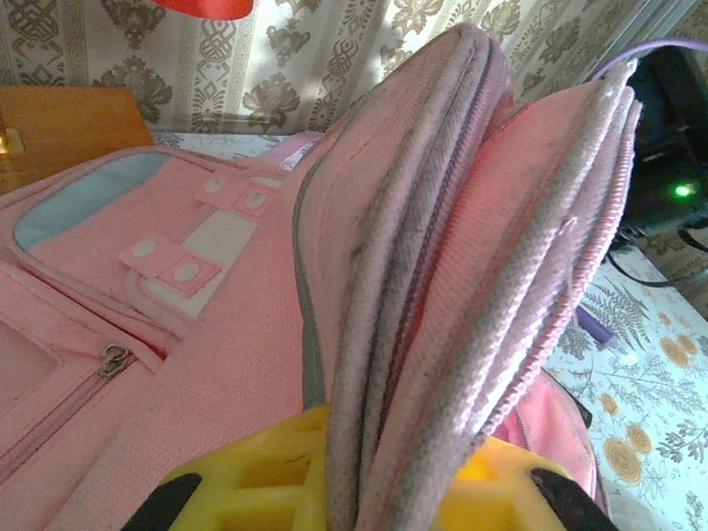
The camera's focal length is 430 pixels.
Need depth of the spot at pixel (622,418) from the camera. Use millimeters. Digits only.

422

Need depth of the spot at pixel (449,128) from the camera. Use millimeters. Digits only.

71

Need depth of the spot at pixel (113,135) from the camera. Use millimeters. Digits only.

361

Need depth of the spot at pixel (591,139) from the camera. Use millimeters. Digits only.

62

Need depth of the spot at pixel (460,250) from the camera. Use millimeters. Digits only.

65

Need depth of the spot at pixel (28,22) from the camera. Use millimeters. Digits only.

329

